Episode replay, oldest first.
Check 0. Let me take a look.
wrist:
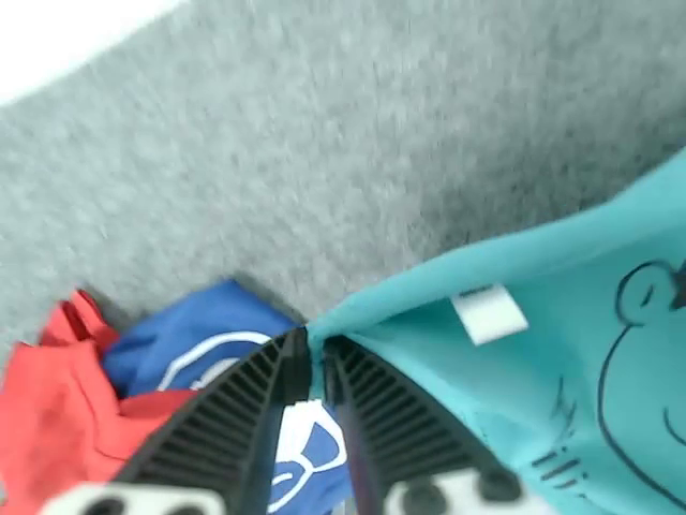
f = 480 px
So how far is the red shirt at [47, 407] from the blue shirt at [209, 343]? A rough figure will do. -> ~98 mm
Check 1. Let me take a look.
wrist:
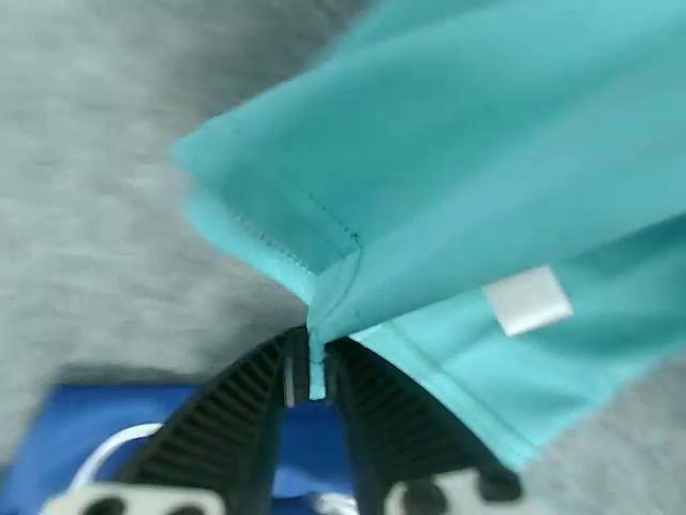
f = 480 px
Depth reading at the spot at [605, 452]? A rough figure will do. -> ~191 mm
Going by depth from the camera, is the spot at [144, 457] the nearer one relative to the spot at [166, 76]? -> Yes
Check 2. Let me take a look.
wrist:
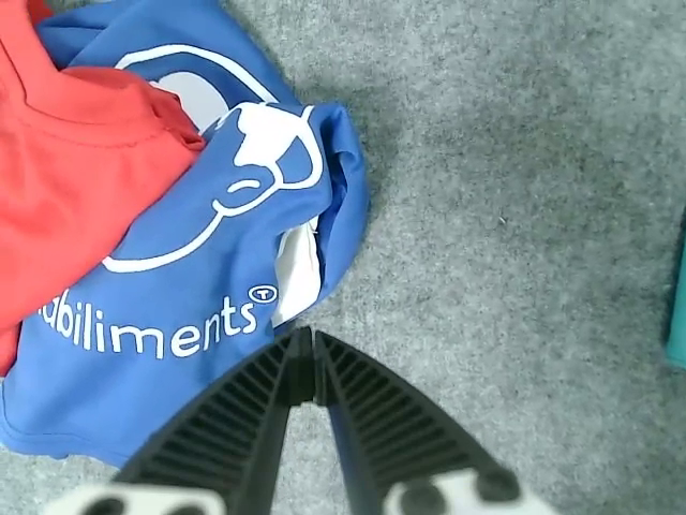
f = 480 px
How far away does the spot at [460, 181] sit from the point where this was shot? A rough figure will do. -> ~241 mm
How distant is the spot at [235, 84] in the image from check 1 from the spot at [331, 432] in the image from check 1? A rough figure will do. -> ~126 mm
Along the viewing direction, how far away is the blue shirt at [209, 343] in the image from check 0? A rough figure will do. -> ~256 mm
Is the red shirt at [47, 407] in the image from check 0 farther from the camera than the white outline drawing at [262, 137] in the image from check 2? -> Yes
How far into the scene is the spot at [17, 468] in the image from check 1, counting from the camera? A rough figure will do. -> ~203 mm
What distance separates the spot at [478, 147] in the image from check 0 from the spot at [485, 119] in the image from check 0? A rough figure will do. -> ~15 mm
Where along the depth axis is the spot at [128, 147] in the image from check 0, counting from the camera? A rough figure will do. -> ~332 mm
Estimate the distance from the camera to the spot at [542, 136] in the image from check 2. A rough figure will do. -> ~235 mm
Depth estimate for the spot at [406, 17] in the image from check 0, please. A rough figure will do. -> ~269 mm
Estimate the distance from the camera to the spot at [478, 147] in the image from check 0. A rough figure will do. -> ~246 mm
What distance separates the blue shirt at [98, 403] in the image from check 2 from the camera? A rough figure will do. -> ~209 mm
